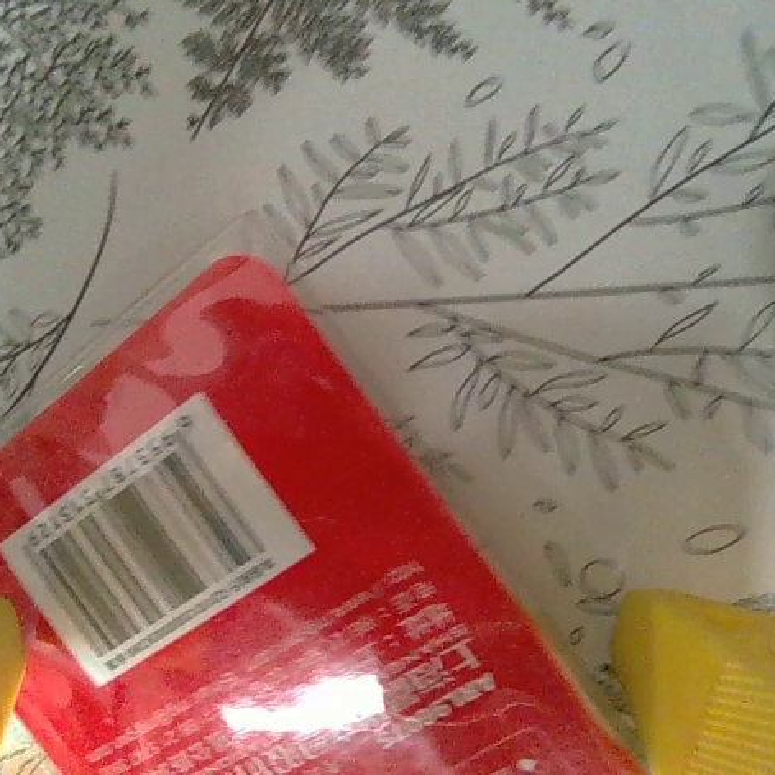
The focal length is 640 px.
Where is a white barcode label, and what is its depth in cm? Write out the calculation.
Pixel: (158, 537)
Edge pixels: (97, 468), (207, 619)
Size in the image = √((207 - 97)² + (619 - 468)²) = 187 px
Real size ≈ 2.7 cm
Distance = focal length × real size / size in the image = 640 × 2.7 / 187 = 9.2 cm
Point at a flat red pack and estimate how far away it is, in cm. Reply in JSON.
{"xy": [339, 529], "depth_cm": 8.8}
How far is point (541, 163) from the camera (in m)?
0.088
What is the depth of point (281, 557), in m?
0.090
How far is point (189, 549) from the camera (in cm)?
9.1
